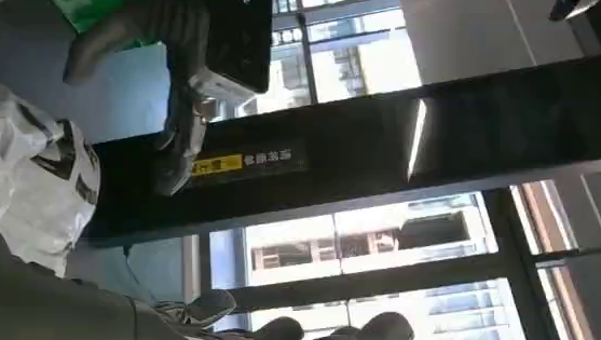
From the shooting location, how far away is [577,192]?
2669 mm

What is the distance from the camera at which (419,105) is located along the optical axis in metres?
0.60

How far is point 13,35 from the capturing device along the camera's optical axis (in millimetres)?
521

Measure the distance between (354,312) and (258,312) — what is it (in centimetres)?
67.8

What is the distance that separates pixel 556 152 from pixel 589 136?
1.71 inches

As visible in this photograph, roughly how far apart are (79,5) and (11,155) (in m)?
0.45

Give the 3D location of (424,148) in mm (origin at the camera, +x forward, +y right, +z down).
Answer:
(575, 150, -25)

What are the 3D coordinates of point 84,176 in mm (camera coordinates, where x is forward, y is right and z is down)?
(453, -212, 7)

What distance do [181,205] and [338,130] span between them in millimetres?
220

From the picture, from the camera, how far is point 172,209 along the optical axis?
1.922 feet

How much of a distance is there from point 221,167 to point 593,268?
2591 mm

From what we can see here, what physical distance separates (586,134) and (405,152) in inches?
8.19

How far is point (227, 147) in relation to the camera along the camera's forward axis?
61.3 centimetres

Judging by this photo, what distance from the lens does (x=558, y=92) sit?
22.95 inches

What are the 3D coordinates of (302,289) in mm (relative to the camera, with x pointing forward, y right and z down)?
(3041, 13, 795)

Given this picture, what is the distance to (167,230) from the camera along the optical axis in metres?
0.58

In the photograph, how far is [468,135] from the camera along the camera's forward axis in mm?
575

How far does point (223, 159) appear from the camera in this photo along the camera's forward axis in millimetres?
606
